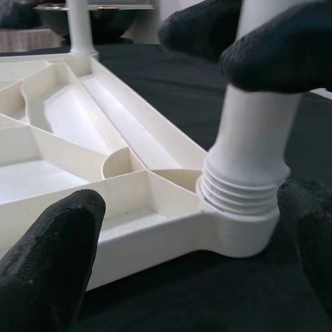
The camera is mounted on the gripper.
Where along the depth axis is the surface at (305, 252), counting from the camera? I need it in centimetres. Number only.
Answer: 7.8
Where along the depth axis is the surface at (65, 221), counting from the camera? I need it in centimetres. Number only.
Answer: 7.5
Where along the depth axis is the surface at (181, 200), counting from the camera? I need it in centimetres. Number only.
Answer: 19.4
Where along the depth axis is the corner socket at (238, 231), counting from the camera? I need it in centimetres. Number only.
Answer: 17.6
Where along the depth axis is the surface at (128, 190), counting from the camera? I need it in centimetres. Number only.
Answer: 20.4
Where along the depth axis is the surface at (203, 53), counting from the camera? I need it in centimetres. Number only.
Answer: 15.0
